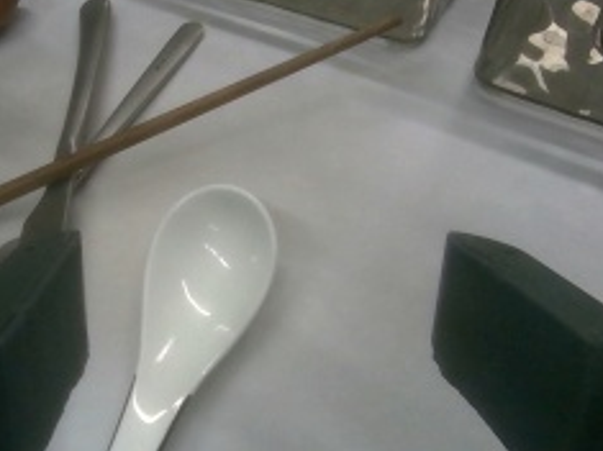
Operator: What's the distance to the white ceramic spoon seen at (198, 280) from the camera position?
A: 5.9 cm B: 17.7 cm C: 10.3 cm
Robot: B
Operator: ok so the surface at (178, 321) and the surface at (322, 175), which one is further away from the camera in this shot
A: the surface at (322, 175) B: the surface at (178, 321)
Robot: A
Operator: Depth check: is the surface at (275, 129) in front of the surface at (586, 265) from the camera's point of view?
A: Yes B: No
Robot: B
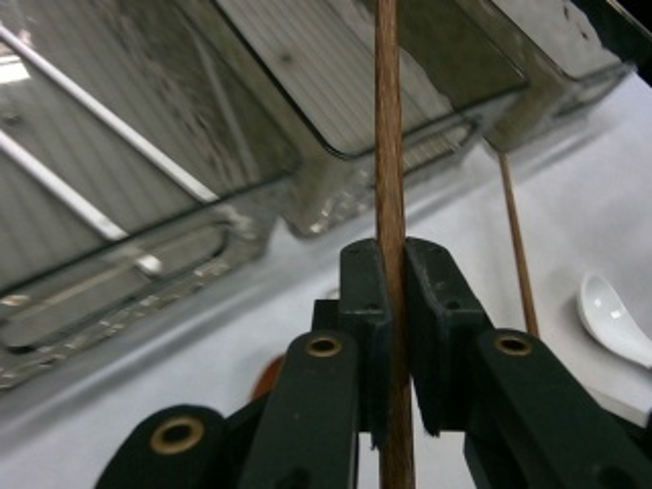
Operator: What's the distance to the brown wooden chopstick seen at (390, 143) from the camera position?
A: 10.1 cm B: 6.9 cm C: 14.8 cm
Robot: A
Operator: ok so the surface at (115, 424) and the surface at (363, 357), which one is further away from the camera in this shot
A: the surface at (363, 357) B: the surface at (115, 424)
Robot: B
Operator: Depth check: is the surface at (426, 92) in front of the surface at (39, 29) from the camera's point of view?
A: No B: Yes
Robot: A
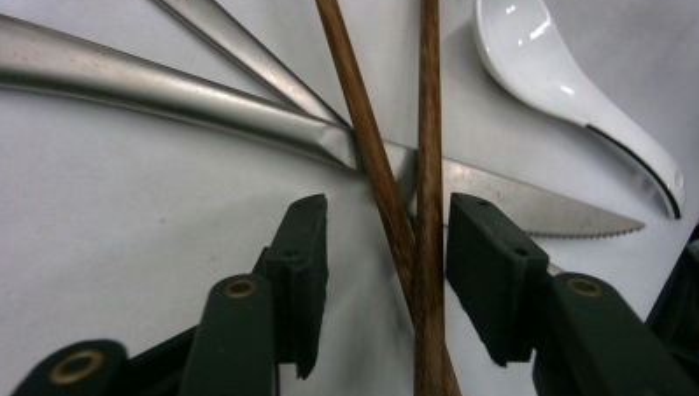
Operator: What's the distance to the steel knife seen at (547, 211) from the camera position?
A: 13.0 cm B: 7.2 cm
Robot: A
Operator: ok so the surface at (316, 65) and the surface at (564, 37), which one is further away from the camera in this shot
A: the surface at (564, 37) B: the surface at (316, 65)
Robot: A
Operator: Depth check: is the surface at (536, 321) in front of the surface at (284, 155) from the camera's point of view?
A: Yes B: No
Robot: A
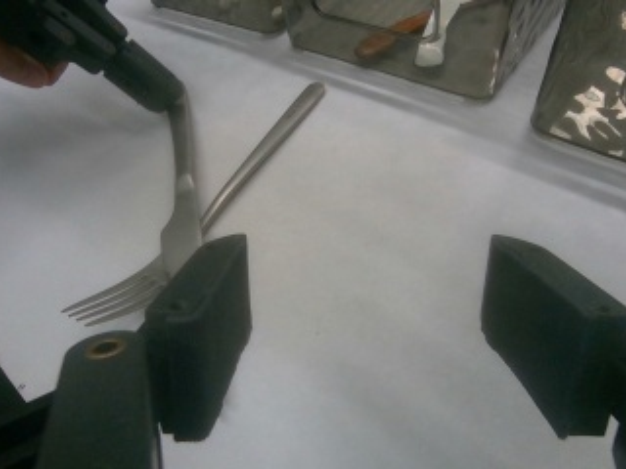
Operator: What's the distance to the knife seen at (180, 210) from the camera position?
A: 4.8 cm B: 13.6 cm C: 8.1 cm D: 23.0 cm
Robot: D
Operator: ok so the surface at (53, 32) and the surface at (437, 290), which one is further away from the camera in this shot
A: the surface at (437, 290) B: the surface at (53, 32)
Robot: B
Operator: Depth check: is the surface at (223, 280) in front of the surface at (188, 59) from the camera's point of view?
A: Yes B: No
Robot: A
